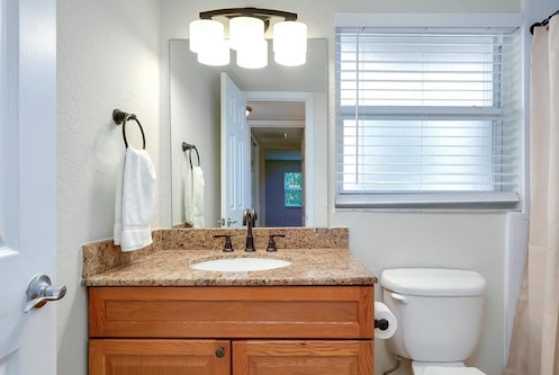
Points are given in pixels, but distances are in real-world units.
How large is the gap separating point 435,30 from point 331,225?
107 centimetres

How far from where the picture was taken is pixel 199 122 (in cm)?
180

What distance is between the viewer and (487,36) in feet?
5.86

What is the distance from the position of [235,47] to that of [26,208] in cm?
125

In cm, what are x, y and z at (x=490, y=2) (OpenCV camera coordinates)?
(101, -88, 176)

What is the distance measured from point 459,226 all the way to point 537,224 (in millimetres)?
315

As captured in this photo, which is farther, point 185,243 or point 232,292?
point 185,243

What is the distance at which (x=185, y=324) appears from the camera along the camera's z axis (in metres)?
1.15

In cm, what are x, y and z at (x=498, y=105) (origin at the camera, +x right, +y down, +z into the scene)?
(108, -40, 179)

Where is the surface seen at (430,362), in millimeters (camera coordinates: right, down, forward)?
(644, 745, 1503)

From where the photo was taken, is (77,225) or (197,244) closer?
(77,225)

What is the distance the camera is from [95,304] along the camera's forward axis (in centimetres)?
117

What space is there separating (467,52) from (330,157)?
2.75ft

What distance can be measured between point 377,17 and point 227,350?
1590mm

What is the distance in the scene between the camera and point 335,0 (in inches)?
70.5

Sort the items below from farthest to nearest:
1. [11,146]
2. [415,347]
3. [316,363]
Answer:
[415,347]
[316,363]
[11,146]

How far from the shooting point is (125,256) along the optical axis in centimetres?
141

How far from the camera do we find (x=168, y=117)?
179 centimetres

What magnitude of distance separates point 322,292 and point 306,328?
0.12 m

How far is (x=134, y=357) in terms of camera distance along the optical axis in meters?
1.14

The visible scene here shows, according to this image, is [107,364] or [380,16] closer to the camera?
[107,364]

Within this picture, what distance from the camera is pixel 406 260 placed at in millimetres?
1732

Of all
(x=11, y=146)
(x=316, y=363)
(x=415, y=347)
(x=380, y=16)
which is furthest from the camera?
(x=380, y=16)
